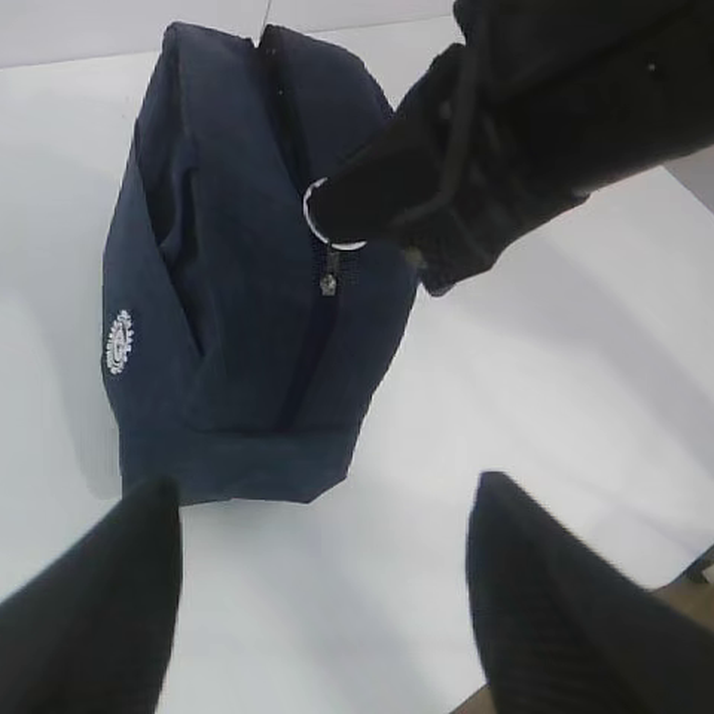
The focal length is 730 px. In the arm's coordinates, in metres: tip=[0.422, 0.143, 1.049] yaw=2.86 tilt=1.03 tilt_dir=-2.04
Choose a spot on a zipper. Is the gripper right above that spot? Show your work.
Zipper: pixel (330, 296)
Going straight down, the gripper lands: below the picture
Error right in the picture ≈ 0.036 m
Error up in the picture ≈ 0.138 m
Picture right, in the arm's axes = (cos(yaw), sin(yaw)) = (cos(2.86), sin(2.86)) = (-0.961, 0.278)
Picture up, in the arm's axes = (-sin(yaw), cos(yaw)) = (-0.278, -0.961)
Move = error right × picture right + error up × picture up = 0.036 × (-0.961, 0.278) + 0.138 × (-0.278, -0.961) = (-0.073, -0.123) m
Goal = tip + move = (0.422, 0.143) + (-0.073, -0.123) = (0.349, 0.020) m
Distance to move = √((-0.073)² + (-0.123)²) = 0.143 m
Lined up (within 0.02 m)? 0.143 ≥ 0.02, so no
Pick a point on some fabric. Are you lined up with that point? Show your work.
Fabric: pixel (244, 372)
Going straight down, the gripper lands: below the picture
Error right in the picture ≈ 0.010 m
Error up in the picture ≈ 0.117 m
Picture right, in the arm's axes = (cos(yaw), sin(yaw)) = (cos(2.86), sin(2.86)) = (-0.961, 0.278)
Picture up, in the arm's axes = (-sin(yaw), cos(yaw)) = (-0.278, -0.961)
Move = error right × picture right + error up × picture up = 0.010 × (-0.961, 0.278) + 0.117 × (-0.278, -0.961) = (-0.042, -0.110) m
Goal = tip + move = (0.422, 0.143) + (-0.042, -0.110) = (0.380, 0.033) m
Distance to move = √((-0.042)² + (-0.110)²) = 0.118 m
Lined up (within 0.02 m)? 0.118 ≥ 0.02, so no
